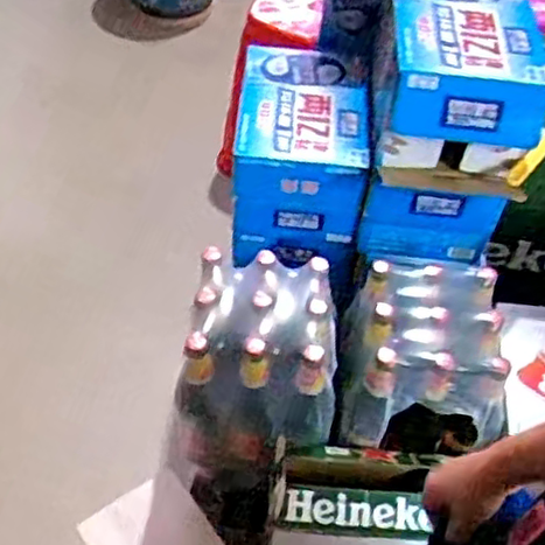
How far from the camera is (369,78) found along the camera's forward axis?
4.088 ft

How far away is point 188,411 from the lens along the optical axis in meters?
1.07

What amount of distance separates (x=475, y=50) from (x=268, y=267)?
40.9 cm

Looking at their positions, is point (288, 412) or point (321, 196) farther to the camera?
point (321, 196)

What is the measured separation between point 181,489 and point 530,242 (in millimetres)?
686

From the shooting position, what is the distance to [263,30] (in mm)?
1838

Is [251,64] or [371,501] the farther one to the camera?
[251,64]

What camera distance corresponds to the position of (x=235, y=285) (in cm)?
109.2

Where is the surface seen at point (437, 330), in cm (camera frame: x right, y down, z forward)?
(21.0, 7.4, 100.3)

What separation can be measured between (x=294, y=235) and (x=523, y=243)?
369 mm

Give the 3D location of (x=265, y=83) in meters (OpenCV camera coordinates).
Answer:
(-0.012, -0.317, 1.320)

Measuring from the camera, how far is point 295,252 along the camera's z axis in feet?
4.33

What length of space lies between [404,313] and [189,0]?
177.9 cm

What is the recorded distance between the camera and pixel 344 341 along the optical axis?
1.15m

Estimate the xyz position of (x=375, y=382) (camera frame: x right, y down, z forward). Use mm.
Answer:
(131, 140, 1004)

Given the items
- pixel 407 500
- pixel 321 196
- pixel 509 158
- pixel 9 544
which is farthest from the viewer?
pixel 9 544

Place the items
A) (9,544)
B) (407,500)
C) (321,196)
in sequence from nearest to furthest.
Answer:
1. (407,500)
2. (321,196)
3. (9,544)

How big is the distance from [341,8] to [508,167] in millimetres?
419

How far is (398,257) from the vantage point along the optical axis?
4.131ft

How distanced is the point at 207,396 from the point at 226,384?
1.31 inches

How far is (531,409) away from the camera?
44.18 inches

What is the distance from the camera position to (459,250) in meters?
1.24
